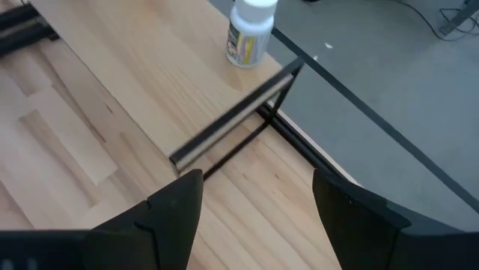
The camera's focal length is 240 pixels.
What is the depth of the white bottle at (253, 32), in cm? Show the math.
True span ≈ 4.7 cm
Edges: (229, 28), (269, 35)
Apparent span = √((269 - 229)² + (35 - 28)²) = 41 px
Distance from the camera = focal length × true span / apparent span = 240 × 4.7 / 41 = 27.5 cm
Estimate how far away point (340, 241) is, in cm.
8.5
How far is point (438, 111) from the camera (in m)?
1.675
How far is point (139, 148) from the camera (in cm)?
41.2
